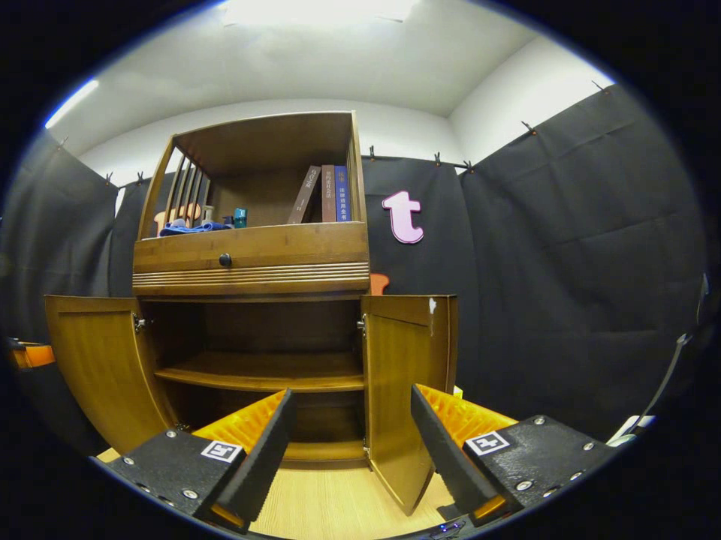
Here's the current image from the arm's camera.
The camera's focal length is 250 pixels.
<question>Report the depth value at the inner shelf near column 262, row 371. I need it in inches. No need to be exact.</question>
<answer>23 inches</answer>
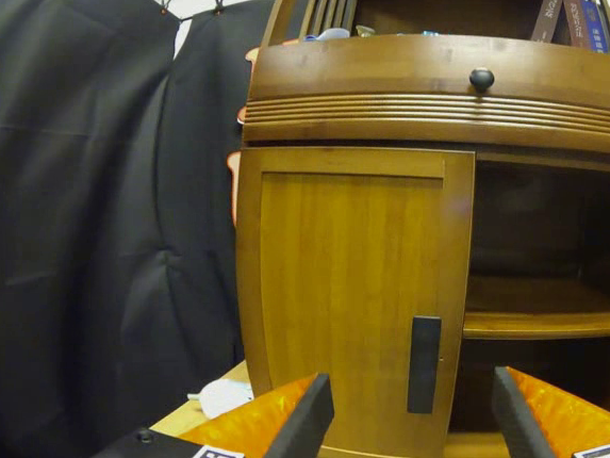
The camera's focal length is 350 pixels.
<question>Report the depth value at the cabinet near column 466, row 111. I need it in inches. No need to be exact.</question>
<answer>12 inches</answer>
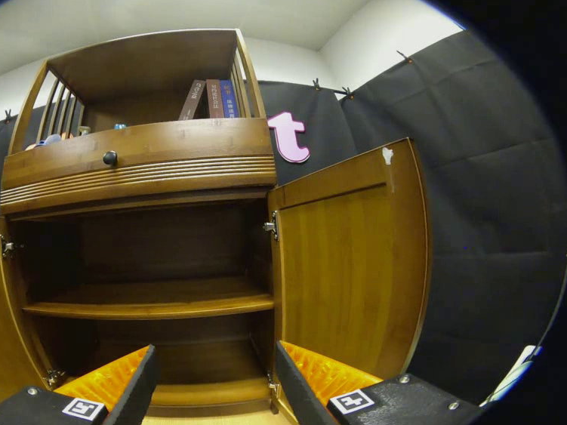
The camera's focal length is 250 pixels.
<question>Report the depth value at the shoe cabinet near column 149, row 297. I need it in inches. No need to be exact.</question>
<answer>19 inches</answer>
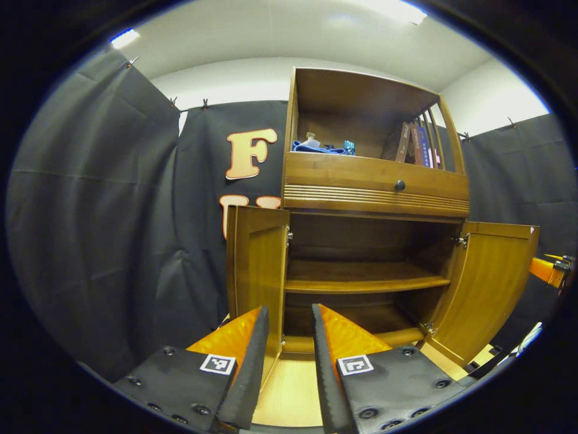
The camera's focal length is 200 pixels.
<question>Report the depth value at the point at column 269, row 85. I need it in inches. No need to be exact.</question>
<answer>42 inches</answer>
